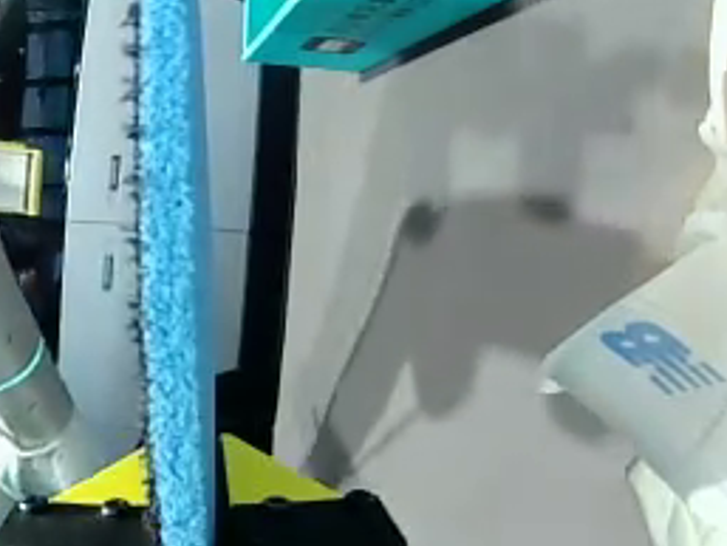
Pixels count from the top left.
### Which is closer to the camera if you compare the spot at (459, 507) and the spot at (258, 114)? Use a full sentence.
Comparing the spot at (459, 507) with the spot at (258, 114), the nearer to the camera is the spot at (459, 507).

### Give the depth of the spot at (691, 343) relative to the camera. Use a full sentence.
The range from the camera to the spot at (691, 343) is 4.5 inches.

### How much more distant from the viewpoint is the spot at (69, 24) than the spot at (454, 485)? Use a full sentence.
The difference in camera distance, the spot at (69, 24) minus the spot at (454, 485), is 70.1 inches.

### Roughly how far is the spot at (459, 507) from the spot at (408, 219) in the actual scene? Use a full sentence.
Measured point to point, the spot at (459, 507) and the spot at (408, 219) are 10.3 inches apart.

